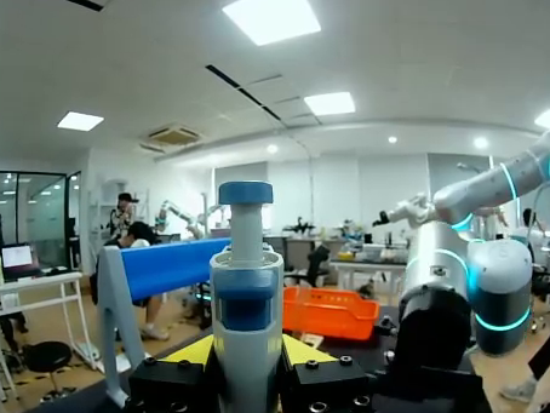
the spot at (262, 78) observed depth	260.7 centimeters
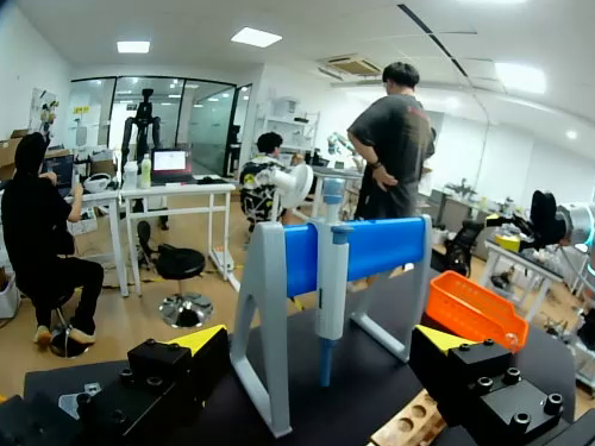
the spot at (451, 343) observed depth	7.1 centimeters
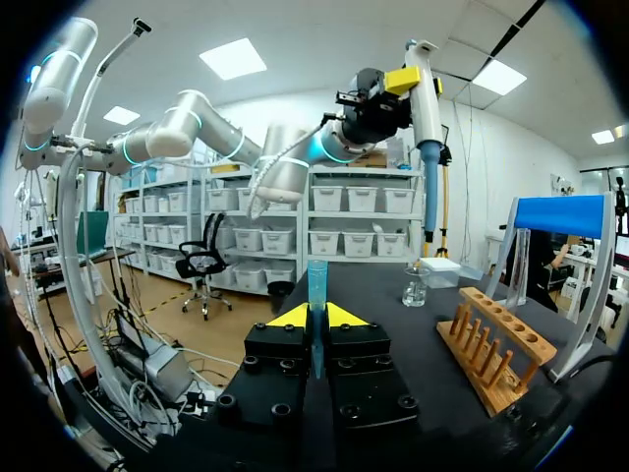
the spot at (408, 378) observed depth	20.9 centimeters
